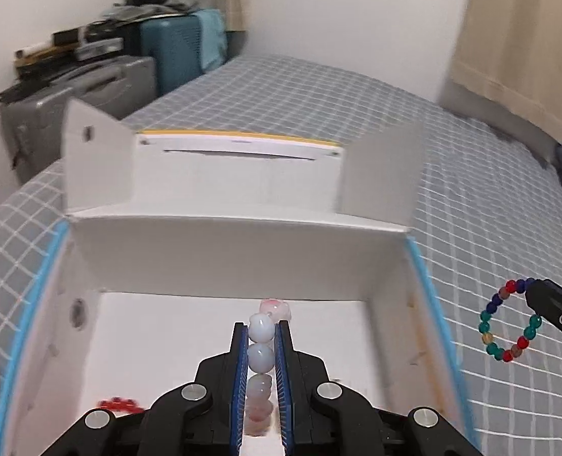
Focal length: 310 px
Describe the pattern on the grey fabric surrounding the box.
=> It has a grid of pale lines forming checks on a grey background.
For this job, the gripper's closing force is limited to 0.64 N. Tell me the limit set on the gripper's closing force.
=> 0.64 N
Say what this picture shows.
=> Black gripper jaws hold a string of pale round beads over an open white box on grey checked fabric, with a colourful beaded ring to the right and luggage in the background.
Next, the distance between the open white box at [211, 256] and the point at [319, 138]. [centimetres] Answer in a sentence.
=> I get 54.2 cm.
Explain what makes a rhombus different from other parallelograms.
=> All four sides of a rhombus are equal in length.
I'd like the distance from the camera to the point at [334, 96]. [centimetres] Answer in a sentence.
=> The point at [334, 96] sits about 96.8 cm away.
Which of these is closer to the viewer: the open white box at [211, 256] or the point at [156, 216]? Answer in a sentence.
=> The point at [156, 216] sits closer.
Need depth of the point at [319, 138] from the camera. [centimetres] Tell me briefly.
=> Somewhere near 75.0 cm.
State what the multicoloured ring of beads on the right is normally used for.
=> Wearing as a bracelet
